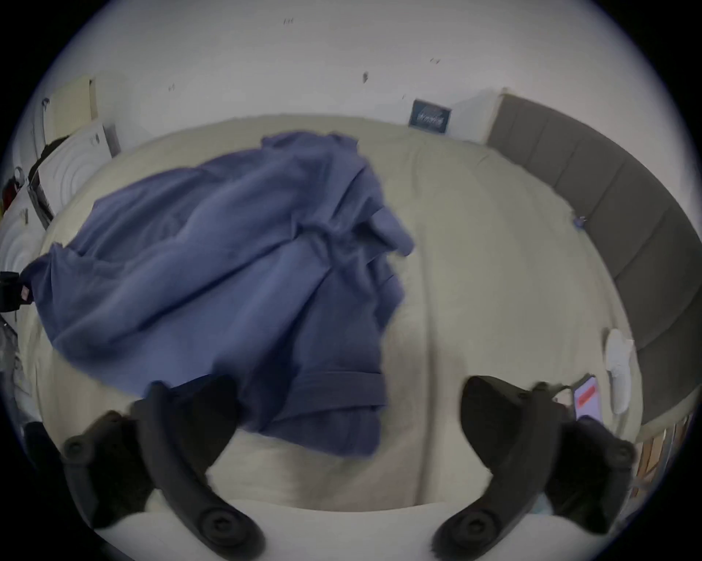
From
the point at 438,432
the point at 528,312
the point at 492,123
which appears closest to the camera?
the point at 438,432

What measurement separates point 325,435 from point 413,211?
0.222 meters

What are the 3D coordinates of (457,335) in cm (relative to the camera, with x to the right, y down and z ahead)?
(8.0, 4.1, 13.9)

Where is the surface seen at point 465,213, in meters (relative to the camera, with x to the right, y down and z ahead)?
(0.149, -0.088, 0.235)

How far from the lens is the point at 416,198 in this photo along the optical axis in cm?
23.7

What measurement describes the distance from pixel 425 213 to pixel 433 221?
0.013m

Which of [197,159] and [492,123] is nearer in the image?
[197,159]

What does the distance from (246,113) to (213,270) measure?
0.988m

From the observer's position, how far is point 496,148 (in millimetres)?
582

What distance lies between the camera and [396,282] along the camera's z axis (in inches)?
5.87

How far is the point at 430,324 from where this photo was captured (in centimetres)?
14.2

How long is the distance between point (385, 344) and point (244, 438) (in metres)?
0.106

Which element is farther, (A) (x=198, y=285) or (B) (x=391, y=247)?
(B) (x=391, y=247)

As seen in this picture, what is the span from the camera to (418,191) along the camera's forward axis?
0.814 feet

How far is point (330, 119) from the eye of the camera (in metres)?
0.522

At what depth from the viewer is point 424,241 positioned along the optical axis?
0.192 m

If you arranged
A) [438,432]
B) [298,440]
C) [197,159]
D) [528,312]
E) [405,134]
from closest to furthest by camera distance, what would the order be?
[298,440]
[438,432]
[528,312]
[197,159]
[405,134]

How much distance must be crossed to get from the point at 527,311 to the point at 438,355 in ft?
0.401

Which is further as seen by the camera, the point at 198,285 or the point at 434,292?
the point at 434,292

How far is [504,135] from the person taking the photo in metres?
0.521

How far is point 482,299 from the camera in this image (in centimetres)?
15.9

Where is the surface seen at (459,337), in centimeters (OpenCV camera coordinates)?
(8.1, 4.2, 13.7)

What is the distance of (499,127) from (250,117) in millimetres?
994
